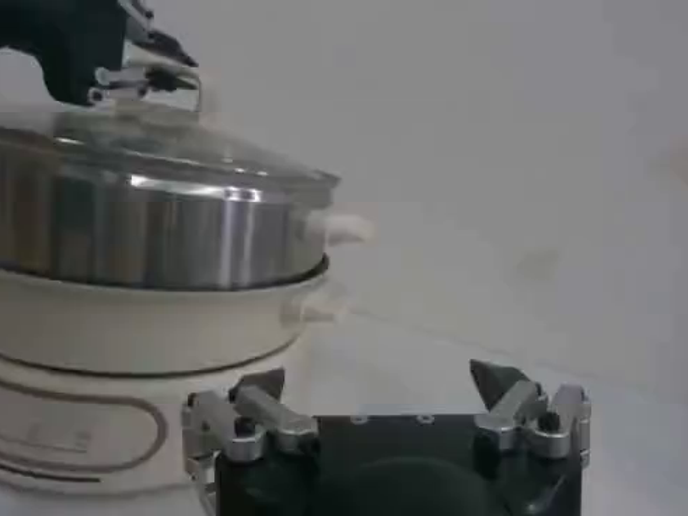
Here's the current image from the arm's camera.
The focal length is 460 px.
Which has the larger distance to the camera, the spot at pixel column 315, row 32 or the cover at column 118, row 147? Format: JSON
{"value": "spot at pixel column 315, row 32"}

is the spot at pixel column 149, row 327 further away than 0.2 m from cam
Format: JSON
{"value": true}

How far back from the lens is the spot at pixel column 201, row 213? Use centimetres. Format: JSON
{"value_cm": 26.0}

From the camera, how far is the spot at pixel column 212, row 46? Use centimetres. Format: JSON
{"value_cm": 73.6}

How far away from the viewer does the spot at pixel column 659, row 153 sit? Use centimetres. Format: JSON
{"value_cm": 57.6}

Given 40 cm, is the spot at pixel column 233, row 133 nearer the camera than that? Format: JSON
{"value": false}

